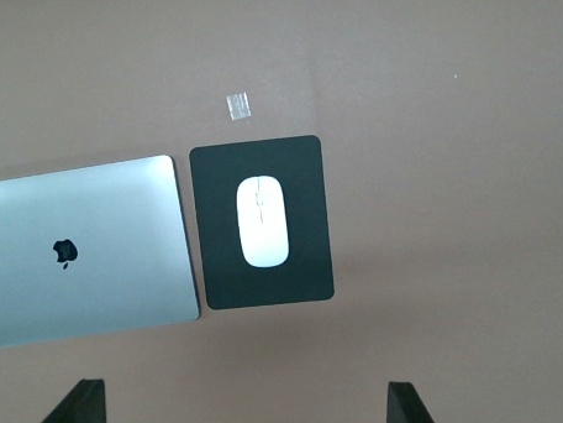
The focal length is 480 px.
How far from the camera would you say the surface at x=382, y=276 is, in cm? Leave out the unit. 60.4
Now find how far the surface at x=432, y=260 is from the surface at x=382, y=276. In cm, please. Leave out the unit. 6.6
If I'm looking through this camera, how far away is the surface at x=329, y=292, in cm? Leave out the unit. 60.7
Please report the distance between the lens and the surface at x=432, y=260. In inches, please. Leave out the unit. 23.7
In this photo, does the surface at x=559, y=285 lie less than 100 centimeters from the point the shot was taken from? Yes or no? yes
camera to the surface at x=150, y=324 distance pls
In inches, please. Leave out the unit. 24.0
